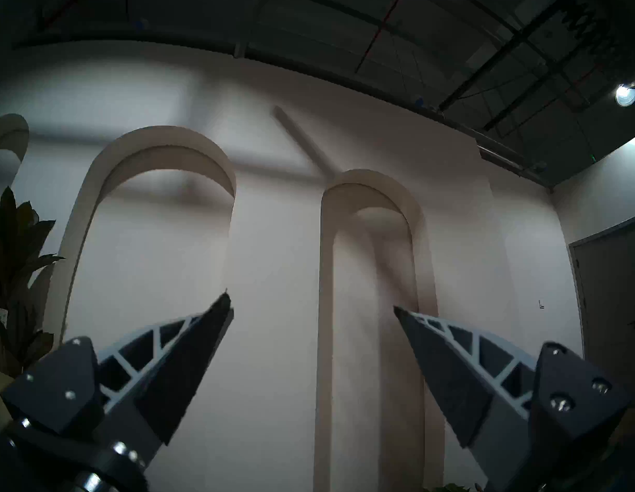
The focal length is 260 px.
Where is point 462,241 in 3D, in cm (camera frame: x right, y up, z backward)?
(108.0, 3.3, -181.7)

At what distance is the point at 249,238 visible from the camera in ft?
4.283

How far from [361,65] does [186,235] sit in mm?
3709

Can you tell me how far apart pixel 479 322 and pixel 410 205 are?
3.100 feet

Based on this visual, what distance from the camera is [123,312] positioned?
1.159 m

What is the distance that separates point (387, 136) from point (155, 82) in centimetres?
169.0

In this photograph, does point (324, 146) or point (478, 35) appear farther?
point (478, 35)

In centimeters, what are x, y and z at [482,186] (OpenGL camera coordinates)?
(149.1, 53.6, -215.1)

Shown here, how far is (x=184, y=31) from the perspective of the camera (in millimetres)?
1571

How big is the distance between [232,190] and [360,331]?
1.185 metres

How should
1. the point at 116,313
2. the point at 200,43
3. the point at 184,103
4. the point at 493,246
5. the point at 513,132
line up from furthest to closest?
the point at 513,132, the point at 493,246, the point at 200,43, the point at 184,103, the point at 116,313

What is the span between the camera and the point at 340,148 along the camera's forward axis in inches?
67.83

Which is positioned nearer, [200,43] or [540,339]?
[200,43]

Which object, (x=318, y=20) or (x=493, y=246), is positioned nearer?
(x=493, y=246)

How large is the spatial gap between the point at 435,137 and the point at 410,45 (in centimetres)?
223.5

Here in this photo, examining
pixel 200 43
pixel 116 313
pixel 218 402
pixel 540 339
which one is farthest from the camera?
pixel 540 339

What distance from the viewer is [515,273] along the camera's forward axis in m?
2.252

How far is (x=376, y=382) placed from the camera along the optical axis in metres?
1.463

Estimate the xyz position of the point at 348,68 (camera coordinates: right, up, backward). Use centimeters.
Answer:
(48.2, 270.0, -356.4)

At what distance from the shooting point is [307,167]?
157.4cm

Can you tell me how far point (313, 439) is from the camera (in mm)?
1081

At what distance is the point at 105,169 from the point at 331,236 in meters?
1.430

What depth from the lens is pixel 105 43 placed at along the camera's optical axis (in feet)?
4.546
